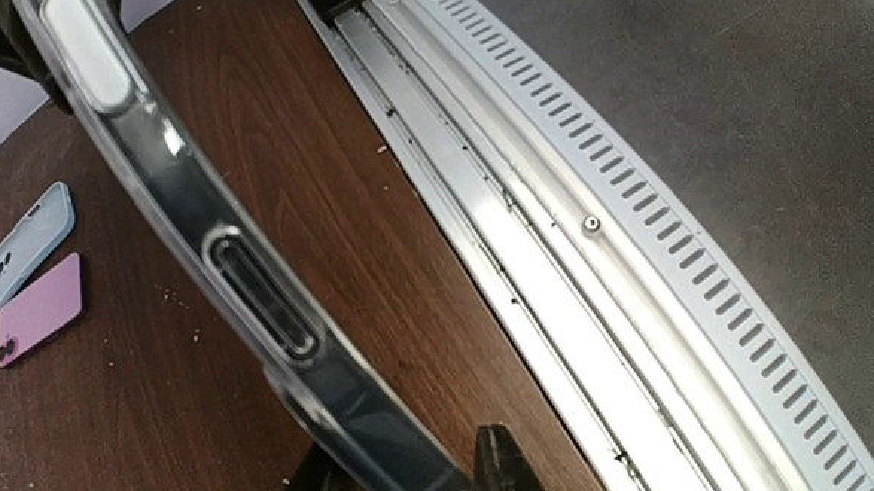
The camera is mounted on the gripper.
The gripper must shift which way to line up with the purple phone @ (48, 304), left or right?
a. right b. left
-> b
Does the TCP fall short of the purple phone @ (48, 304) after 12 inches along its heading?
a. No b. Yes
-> a
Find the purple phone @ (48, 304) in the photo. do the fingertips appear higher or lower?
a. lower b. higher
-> a
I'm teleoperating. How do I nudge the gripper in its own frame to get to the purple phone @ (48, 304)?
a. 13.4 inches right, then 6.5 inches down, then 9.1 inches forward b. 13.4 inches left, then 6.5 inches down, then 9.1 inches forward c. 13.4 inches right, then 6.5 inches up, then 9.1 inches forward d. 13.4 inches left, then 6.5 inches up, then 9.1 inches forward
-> b
